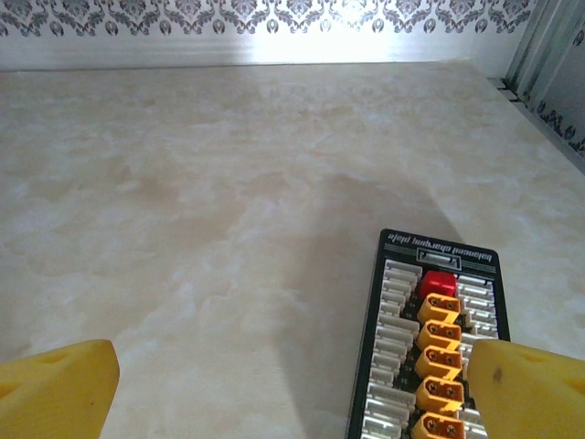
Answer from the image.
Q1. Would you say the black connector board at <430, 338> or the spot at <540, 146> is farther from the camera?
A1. the spot at <540, 146>

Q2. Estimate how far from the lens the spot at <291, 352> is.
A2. 7.2 inches

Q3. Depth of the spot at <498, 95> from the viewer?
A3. 14.8 inches

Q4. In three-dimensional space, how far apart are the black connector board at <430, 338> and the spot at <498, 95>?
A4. 12.8 inches

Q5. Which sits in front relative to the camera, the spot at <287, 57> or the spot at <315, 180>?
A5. the spot at <315, 180>

